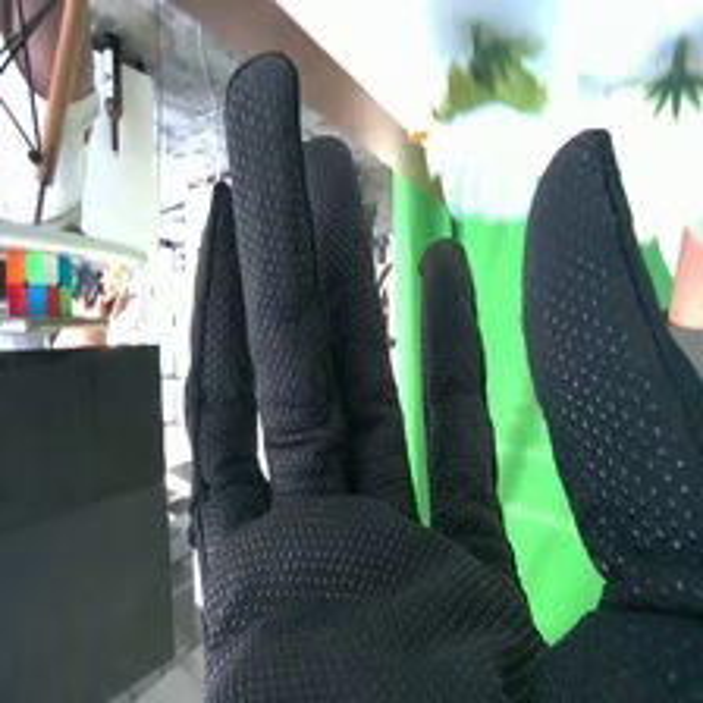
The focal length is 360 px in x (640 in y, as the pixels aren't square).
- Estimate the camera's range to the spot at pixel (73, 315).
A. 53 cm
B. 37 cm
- A
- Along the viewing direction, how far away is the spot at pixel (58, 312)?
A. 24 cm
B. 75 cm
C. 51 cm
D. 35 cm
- C
